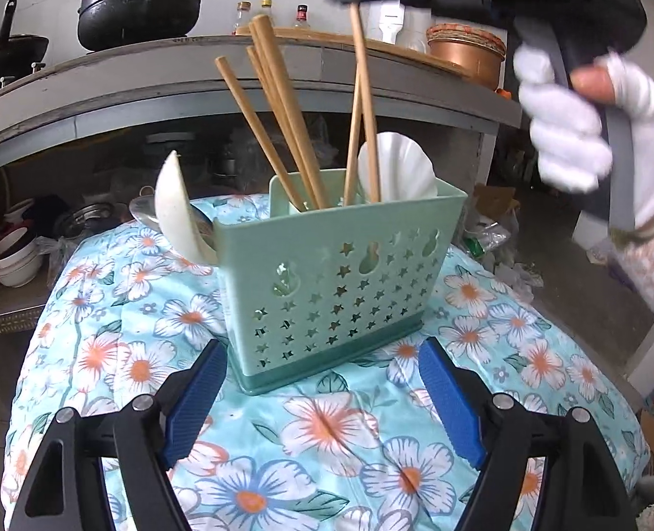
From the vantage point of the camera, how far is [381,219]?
0.588ft

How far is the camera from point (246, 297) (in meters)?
0.161

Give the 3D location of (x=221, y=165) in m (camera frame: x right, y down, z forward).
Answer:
(-0.313, -0.300, 0.820)

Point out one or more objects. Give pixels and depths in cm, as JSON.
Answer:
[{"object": "green perforated utensil holder", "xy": [331, 278], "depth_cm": 18.7}, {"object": "white spoon", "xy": [397, 167], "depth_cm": 19.8}, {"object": "floral cloth", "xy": [322, 443], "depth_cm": 17.3}]

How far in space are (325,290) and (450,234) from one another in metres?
0.117

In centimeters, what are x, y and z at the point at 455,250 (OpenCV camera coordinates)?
(19.1, -2.3, 41.7)

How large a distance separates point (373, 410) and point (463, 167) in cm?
68.9

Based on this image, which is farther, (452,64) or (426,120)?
(426,120)

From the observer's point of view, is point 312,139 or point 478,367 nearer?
point 478,367

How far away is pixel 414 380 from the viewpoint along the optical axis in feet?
0.748

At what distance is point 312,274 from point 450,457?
16.2cm

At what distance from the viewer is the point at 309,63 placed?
1.210ft

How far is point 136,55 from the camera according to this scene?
256 millimetres

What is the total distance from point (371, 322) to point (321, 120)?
1.695 feet

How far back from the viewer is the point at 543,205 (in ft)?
9.294

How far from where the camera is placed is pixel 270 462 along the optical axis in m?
0.156

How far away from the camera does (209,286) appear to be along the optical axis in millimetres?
292

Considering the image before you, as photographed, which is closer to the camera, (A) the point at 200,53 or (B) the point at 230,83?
(B) the point at 230,83
